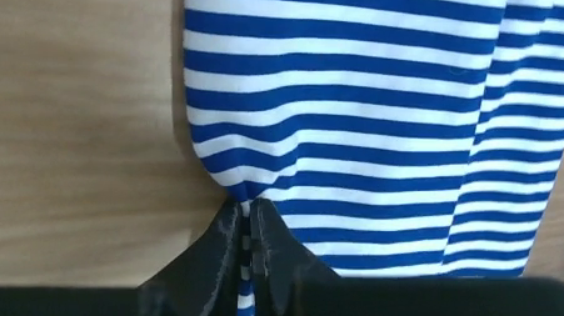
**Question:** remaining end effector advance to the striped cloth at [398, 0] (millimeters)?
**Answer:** For the fingertips to be even with the striped cloth at [398, 0], the arm must advance 48 mm.

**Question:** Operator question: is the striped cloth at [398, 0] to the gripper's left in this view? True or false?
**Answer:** false

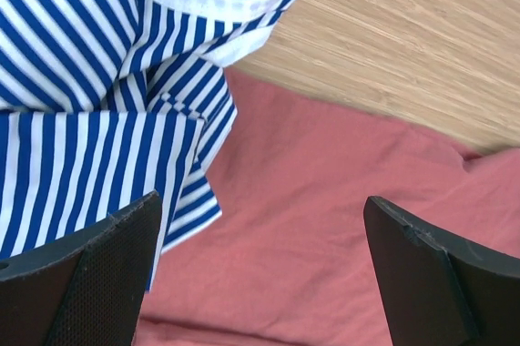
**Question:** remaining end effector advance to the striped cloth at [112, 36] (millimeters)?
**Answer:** For the fingertips to be even with the striped cloth at [112, 36], the arm must advance 72 mm.

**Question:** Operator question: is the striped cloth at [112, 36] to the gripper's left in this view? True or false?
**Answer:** true

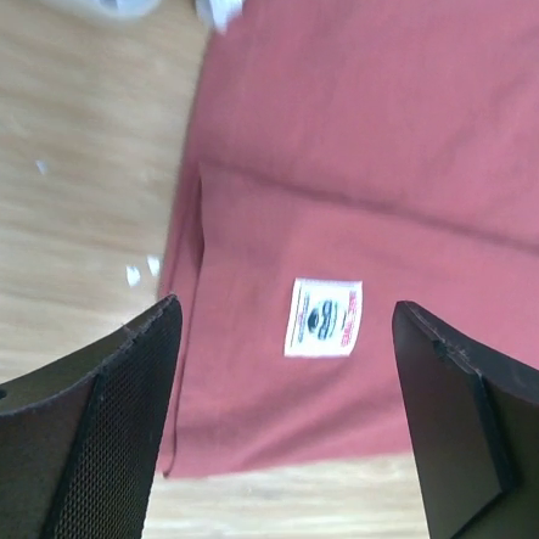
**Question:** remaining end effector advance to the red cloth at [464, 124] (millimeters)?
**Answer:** For the fingertips to be even with the red cloth at [464, 124], the arm must advance 154 mm.

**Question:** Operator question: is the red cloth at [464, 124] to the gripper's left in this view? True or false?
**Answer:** false

